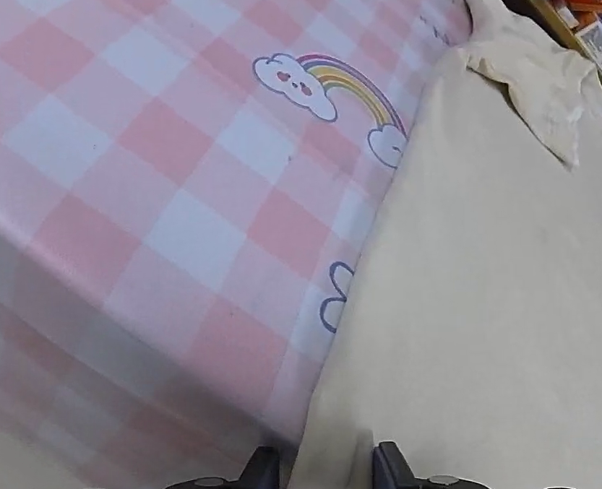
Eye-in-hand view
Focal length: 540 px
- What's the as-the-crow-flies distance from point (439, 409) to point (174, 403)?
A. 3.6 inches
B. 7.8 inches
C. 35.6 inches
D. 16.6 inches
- A
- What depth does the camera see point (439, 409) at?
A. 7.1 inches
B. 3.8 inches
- A
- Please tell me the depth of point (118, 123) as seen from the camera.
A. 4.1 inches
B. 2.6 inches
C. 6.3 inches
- C
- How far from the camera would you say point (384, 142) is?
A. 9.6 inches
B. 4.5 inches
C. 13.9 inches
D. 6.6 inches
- A
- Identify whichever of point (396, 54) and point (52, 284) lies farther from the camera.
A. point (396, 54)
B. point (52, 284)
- A
